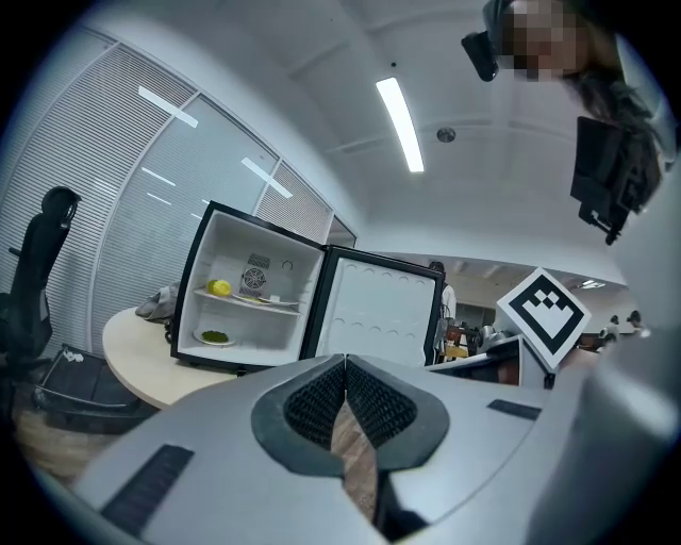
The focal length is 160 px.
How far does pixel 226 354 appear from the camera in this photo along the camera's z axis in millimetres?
400

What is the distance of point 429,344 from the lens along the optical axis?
1.498 feet

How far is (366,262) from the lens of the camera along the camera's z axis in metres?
0.52

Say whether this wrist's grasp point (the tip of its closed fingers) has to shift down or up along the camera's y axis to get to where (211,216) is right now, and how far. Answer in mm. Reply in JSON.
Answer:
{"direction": "up", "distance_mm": 214}

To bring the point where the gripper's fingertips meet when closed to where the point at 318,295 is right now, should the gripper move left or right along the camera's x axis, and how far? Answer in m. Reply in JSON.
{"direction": "left", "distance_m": 0.083}

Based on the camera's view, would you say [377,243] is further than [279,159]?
Yes

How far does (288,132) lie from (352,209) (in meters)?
1.63

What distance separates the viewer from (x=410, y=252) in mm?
2522

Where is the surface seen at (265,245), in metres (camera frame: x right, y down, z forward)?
(-0.298, -0.110, 0.586)

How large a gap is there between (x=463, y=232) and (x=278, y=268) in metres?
2.65

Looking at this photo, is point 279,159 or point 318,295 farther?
point 279,159

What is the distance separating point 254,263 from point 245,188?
1.17 meters

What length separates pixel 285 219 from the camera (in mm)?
1756

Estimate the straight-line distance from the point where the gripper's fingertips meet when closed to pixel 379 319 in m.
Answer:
0.41

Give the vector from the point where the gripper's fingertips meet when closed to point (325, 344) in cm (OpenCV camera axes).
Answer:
(-6.1, 17.0, 37.0)

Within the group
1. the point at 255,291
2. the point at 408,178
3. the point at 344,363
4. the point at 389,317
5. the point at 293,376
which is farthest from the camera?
the point at 408,178

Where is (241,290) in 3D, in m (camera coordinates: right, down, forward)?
(-0.403, 0.066, 0.579)

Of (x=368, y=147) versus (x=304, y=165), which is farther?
(x=368, y=147)

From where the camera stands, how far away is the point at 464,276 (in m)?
3.44

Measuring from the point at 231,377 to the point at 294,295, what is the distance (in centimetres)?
37.8

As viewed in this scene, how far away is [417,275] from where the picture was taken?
0.51 metres

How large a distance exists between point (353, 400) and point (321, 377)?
0.116 ft

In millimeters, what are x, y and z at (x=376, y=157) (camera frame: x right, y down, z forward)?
(550, -1880, 2228)

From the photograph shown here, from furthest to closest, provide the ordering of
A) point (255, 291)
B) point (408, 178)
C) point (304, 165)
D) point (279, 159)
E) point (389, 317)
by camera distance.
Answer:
1. point (408, 178)
2. point (304, 165)
3. point (279, 159)
4. point (255, 291)
5. point (389, 317)

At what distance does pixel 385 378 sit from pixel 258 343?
63.0 cm

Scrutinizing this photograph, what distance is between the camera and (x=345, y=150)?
221.6cm

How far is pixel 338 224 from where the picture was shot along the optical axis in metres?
2.65
